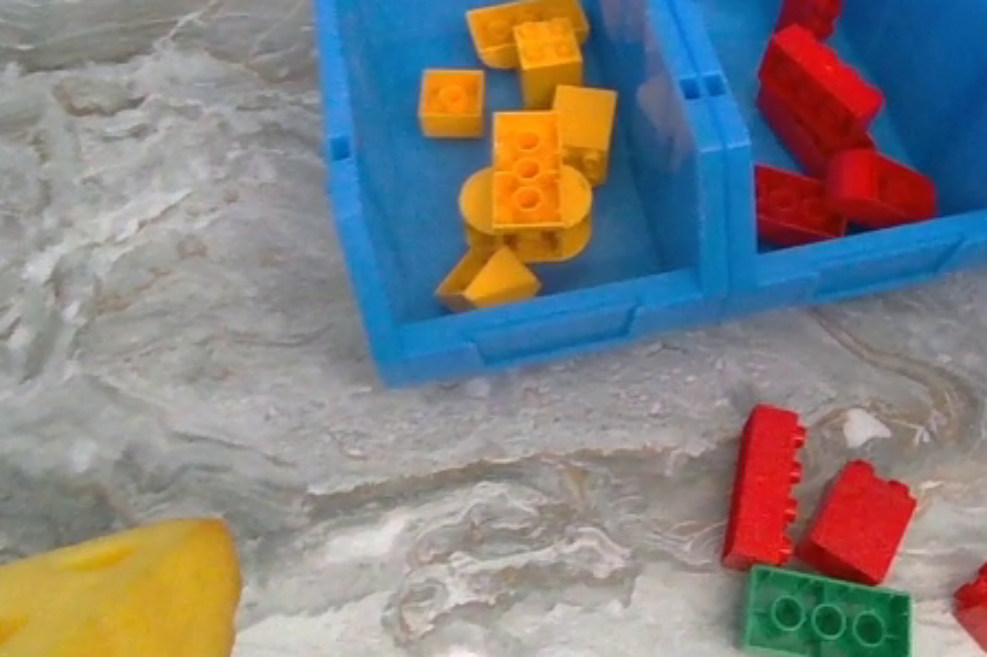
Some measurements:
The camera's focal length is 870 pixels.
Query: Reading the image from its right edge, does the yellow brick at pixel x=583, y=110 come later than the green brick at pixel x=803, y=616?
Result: yes
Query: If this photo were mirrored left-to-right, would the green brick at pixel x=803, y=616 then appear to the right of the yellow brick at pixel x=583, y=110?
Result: no
